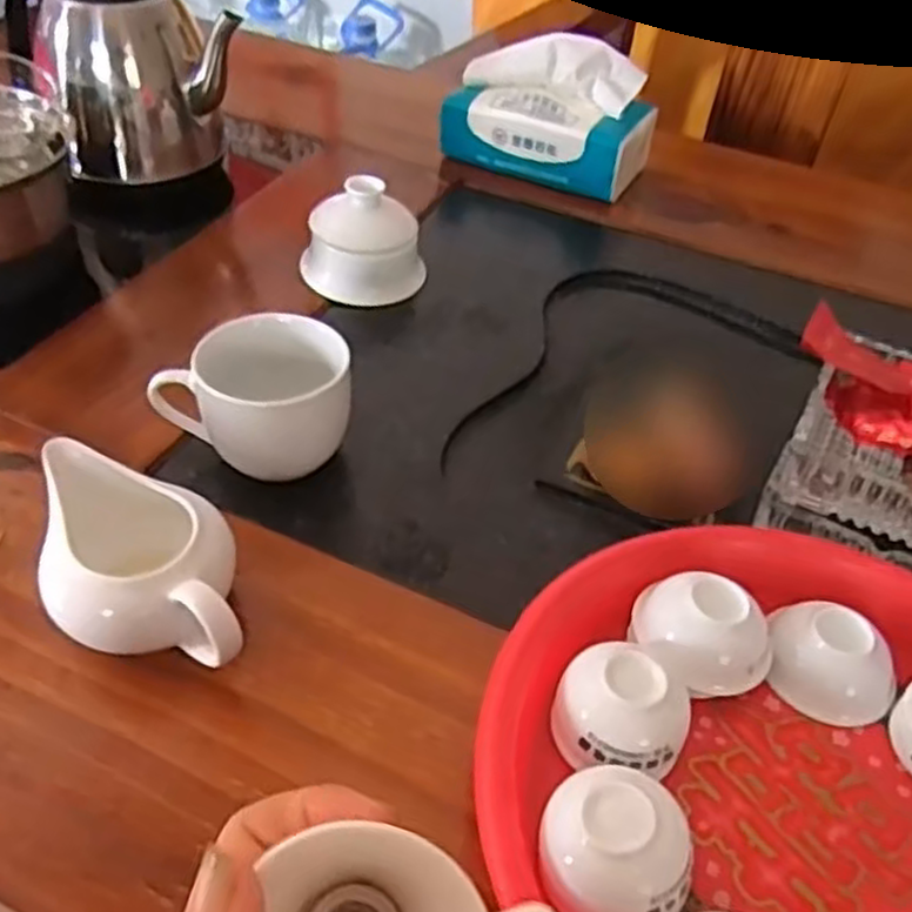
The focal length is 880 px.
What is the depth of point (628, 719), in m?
0.339
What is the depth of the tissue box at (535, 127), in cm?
72.0
